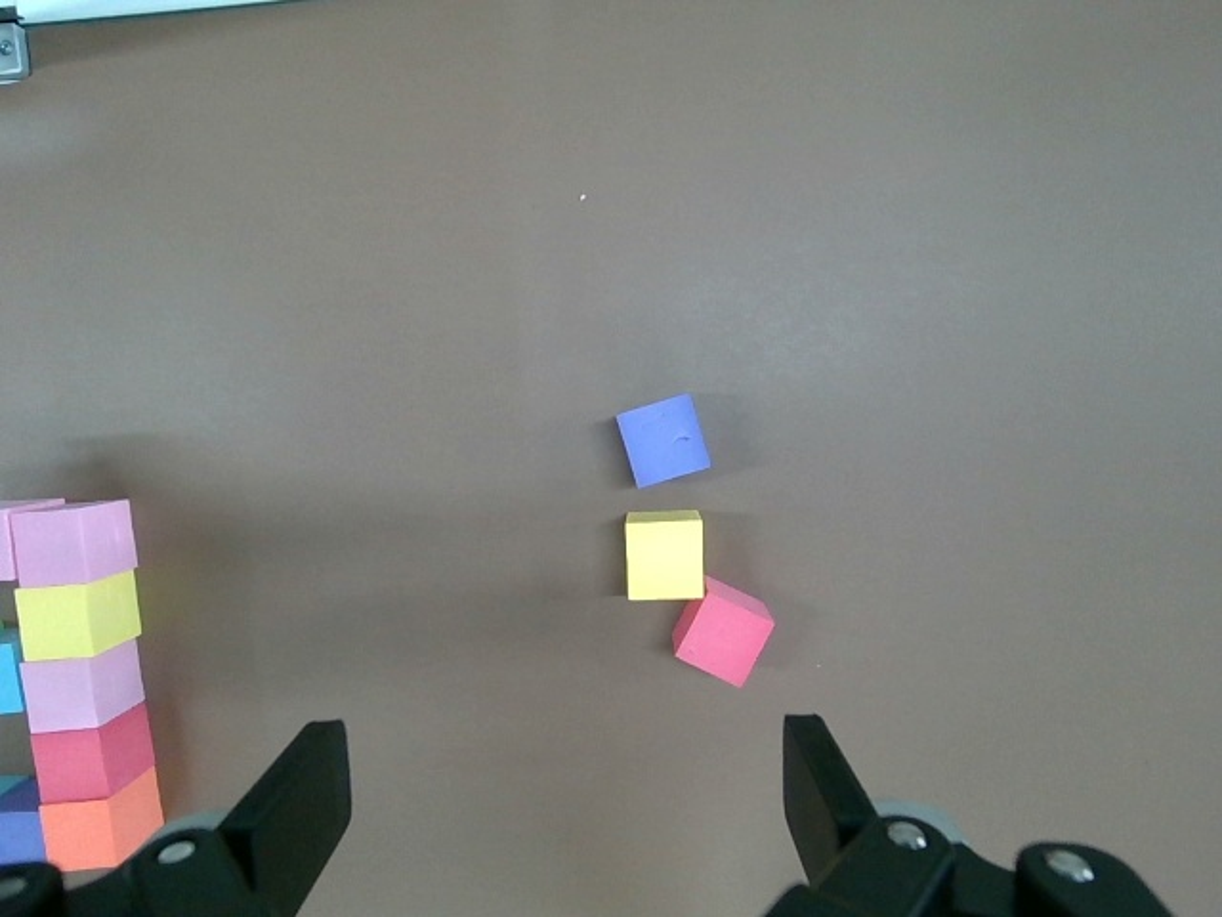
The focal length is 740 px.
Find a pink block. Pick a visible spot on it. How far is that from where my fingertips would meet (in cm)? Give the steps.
Where the fingertips would meet: pixel (567, 730), depth: about 16.4 cm
Pink block: pixel (722, 629), depth: about 58.6 cm
Forward = object depth - fingertip depth = 58.6 - 16.4 = 42.2 cm
Right of the fingertips: about 9.5 cm
Down from the fingertips: about 7.3 cm
Distance = sqrt(forward^2 + right^2 + down^2) = sqrt(42.2^2 + 9.5^2 + 7.3^2) = 43.9 cm
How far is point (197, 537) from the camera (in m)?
0.658
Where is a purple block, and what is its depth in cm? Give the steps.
Pixel: (69, 692)
Edge pixels: (77, 660), (91, 727)
Apparent size = sqrt((91 - 77)^2 + (727 - 660)^2) = 68 px
True size: about 5.8 cm
Distance = focal length * true size / apparent size = 740 * 5.8 / 68 = 63.1 cm
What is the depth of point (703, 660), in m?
0.588
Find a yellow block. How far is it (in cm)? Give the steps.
Pixel: (663, 539)
Edge pixels: (663, 513), (666, 599)
Apparent size = sqrt((666 - 663)^2 + (599 - 513)^2) = 86 px
True size: about 6.8 cm
Distance = focal length * true size / apparent size = 740 * 6.8 / 86 = 58.5 cm
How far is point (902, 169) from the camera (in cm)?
59.6
